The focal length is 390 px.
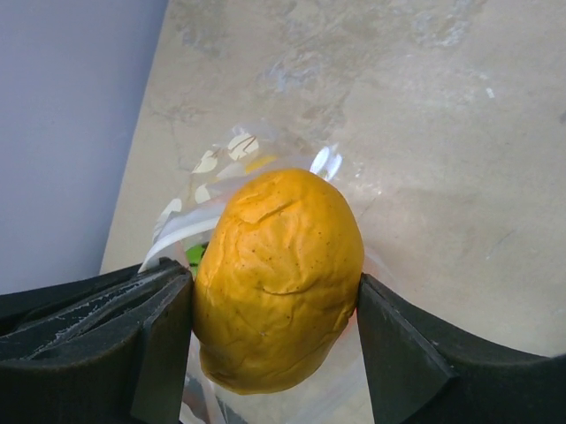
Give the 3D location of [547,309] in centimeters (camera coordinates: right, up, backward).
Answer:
(18.8, -7.0, -27.0)

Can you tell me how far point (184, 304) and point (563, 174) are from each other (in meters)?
0.28

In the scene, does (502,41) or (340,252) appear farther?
(502,41)

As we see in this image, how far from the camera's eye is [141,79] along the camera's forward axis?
542 mm

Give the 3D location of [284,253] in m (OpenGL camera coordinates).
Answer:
(0.000, -0.014, -0.125)

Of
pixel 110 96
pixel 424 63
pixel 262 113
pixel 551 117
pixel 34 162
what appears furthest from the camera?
pixel 110 96

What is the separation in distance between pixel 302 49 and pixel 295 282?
1.082ft

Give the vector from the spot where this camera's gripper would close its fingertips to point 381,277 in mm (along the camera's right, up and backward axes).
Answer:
(89, -29, -187)

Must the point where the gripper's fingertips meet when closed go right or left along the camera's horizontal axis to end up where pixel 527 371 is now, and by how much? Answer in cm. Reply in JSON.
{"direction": "right", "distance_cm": 3.2}

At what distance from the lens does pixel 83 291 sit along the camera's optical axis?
0.15 metres

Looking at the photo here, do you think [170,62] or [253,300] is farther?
[170,62]

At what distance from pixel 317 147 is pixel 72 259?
406mm

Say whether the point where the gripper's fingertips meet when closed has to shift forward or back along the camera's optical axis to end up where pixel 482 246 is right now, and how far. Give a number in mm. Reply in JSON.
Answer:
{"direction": "forward", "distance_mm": 147}

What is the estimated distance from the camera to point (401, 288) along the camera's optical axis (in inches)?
12.87

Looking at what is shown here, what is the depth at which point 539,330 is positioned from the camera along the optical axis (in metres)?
0.27

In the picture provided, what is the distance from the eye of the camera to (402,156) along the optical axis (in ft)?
1.09

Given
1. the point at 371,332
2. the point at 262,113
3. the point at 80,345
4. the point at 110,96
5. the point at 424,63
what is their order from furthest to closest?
the point at 110,96
the point at 262,113
the point at 424,63
the point at 371,332
the point at 80,345

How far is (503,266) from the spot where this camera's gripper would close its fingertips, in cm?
21.8

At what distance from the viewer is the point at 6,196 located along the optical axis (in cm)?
46.1

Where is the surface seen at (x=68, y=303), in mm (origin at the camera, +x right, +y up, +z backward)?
(-81, -35, -143)

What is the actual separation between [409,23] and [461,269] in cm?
21.4

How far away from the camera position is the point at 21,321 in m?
0.13

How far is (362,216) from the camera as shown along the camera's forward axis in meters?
0.35

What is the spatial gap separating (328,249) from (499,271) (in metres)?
0.22

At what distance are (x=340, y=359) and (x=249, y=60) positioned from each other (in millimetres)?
328

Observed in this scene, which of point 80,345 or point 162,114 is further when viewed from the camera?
point 162,114

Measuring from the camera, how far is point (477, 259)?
0.30 metres
